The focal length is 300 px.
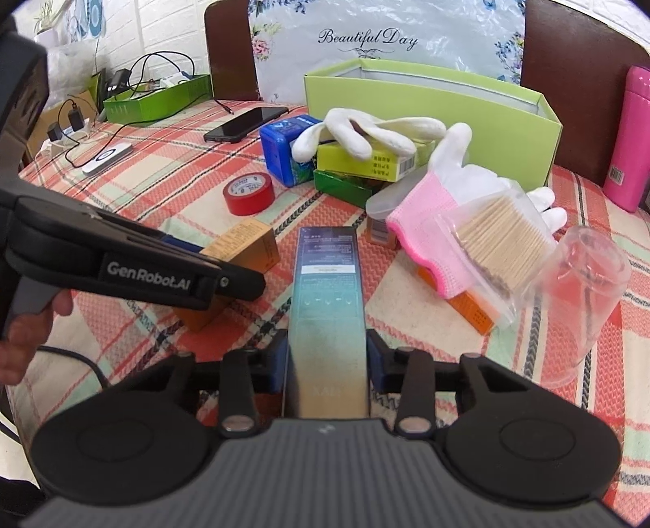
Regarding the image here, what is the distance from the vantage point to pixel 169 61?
2.084 ft

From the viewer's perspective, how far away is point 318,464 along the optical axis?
4.5 cm

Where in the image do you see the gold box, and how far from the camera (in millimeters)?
(240, 252), 179 millimeters

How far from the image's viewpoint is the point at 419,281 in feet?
0.643

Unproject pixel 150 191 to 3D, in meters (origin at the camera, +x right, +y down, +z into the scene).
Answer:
(-0.209, -0.085, 0.311)

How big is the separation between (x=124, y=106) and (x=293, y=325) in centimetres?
72.4

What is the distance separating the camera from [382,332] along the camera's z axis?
170mm

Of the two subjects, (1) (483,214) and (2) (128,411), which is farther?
(1) (483,214)

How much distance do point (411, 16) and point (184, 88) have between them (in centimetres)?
51.4

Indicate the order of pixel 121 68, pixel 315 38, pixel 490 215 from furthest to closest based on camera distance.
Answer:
pixel 121 68, pixel 315 38, pixel 490 215

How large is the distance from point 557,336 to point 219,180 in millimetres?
345

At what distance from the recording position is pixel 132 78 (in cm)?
74.3

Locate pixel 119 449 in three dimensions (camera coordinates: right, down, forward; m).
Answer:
(-0.040, 0.036, 0.040)

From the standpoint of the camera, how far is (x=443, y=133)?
0.195 m

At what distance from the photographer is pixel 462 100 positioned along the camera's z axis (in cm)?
23.0

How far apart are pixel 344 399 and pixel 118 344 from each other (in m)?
0.156

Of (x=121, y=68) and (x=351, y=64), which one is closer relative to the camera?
(x=351, y=64)

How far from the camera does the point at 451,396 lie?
131 millimetres

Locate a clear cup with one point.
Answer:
(581, 293)
